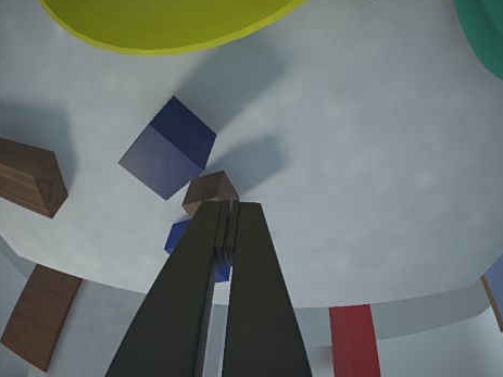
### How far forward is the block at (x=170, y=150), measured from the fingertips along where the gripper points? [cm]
The fingertips would draw even with the block at (x=170, y=150) after a forward move of 5.4 centimetres.

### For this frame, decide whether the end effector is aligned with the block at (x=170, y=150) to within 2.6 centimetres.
No

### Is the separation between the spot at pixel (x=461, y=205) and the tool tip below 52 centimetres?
Yes

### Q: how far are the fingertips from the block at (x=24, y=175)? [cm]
Right now, the block at (x=24, y=175) is 22.3 centimetres from the gripper tips.

